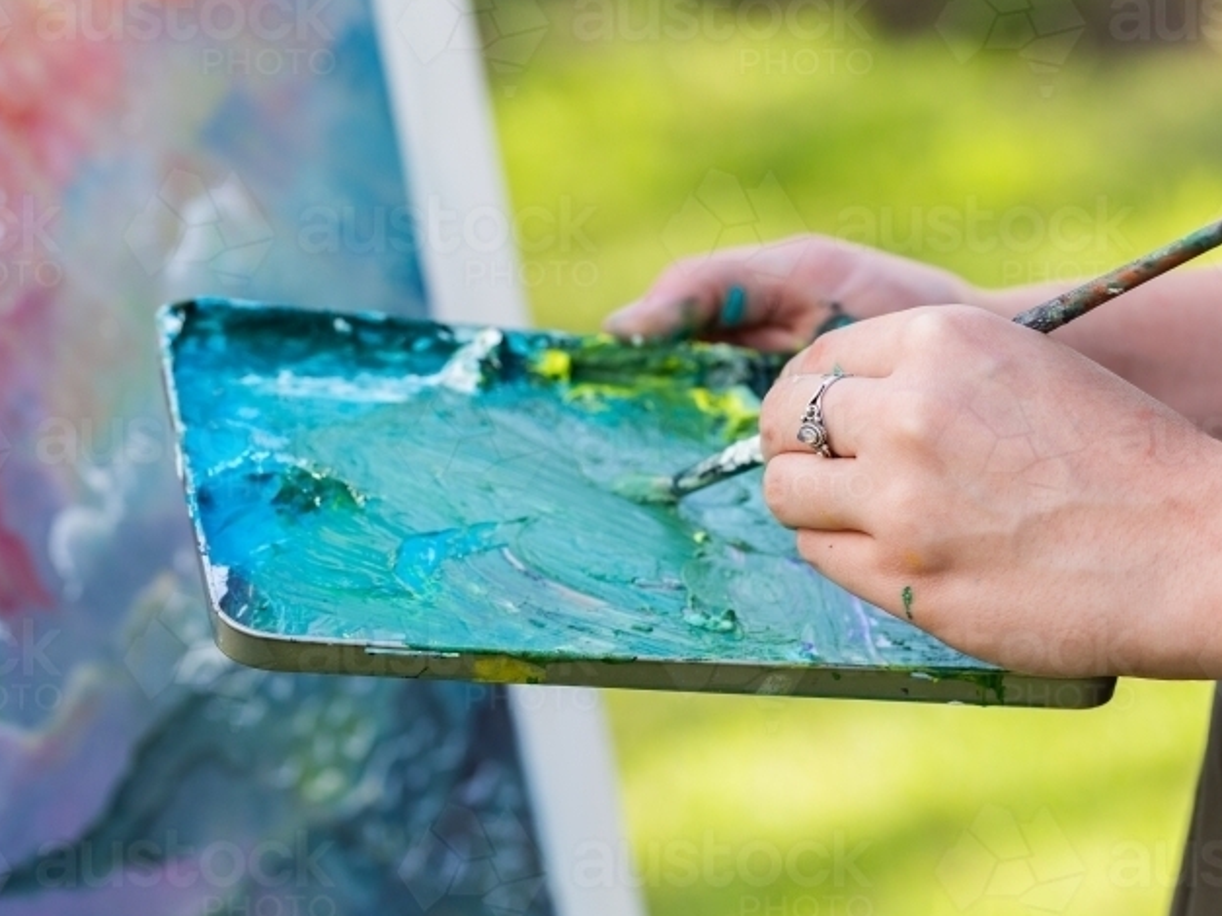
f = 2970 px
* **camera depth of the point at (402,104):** 1255 millimeters
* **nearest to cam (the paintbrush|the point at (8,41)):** The paintbrush
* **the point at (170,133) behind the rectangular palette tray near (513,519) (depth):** 223 millimeters
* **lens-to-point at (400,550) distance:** 939 millimeters
